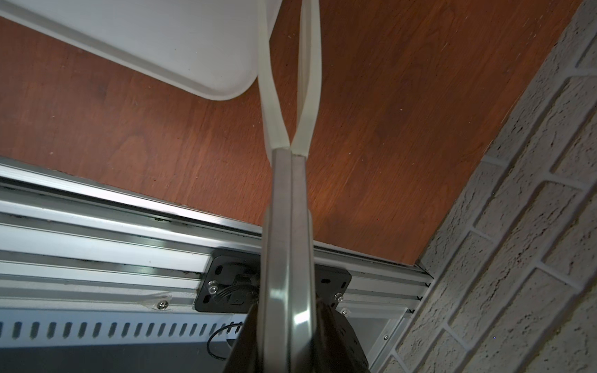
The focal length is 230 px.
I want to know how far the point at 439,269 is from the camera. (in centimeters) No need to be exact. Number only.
45
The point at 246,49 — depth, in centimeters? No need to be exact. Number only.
18
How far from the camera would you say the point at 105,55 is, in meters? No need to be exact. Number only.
0.15
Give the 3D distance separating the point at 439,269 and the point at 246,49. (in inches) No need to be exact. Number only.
19
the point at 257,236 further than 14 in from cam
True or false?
False
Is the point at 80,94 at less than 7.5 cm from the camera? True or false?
False
